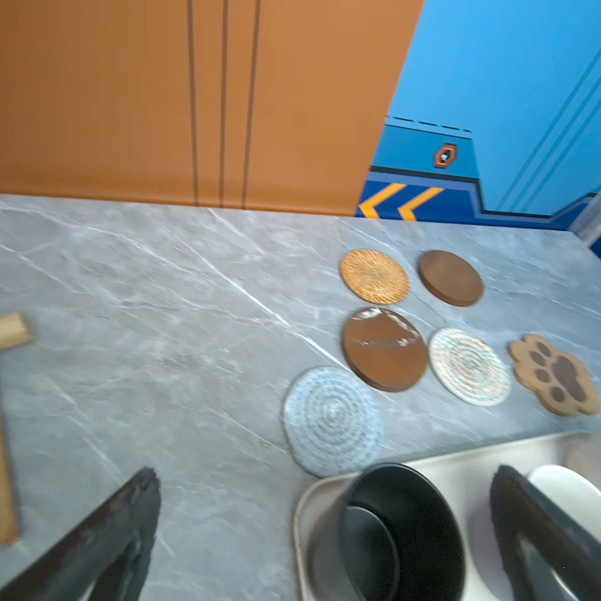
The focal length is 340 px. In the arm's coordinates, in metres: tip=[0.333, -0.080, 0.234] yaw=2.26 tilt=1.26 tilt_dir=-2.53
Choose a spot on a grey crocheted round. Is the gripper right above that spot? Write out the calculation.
Grey crocheted round: at (333, 411)
Where the gripper would land: (250, 594)
Offset right in the image ≈ 0.063 m
Offset up in the image ≈ 0.135 m
Image right, in the arm's axes = (cos(yaw), sin(yaw)) = (cos(2.26), sin(2.26)) = (-0.636, 0.772)
Image up, in the arm's axes = (-sin(yaw), cos(yaw)) = (-0.772, -0.636)
Move = offset right · image right + offset up · image up = 0.063 · (-0.636, 0.772) + 0.135 · (-0.772, -0.636) = (-0.144, -0.037) m
Goal = tip + move = (0.333, -0.080) + (-0.144, -0.037) = (0.189, -0.117) m
Distance to move = √((-0.144)² + (-0.037)²) = 0.149 m
Lined up (within 0.02 m)? 0.149 ≥ 0.02, so no
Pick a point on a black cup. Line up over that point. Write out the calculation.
Black cup: at (386, 543)
Where the gripper would land: (250, 594)
Offset right in the image ≈ 0.109 m
Offset up in the image ≈ 0.031 m
Image right, in the arm's axes = (cos(yaw), sin(yaw)) = (cos(2.26), sin(2.26)) = (-0.636, 0.772)
Image up, in the arm's axes = (-sin(yaw), cos(yaw)) = (-0.772, -0.636)
Move = offset right · image right + offset up · image up = 0.109 · (-0.636, 0.772) + 0.031 · (-0.772, -0.636) = (-0.093, 0.064) m
Goal = tip + move = (0.333, -0.080) + (-0.093, 0.064) = (0.240, -0.016) m
Distance to move = √((-0.093)² + 0.064²) = 0.113 m
Lined up to begin with (within 0.02 m)? 0.113 ≥ 0.02, so no
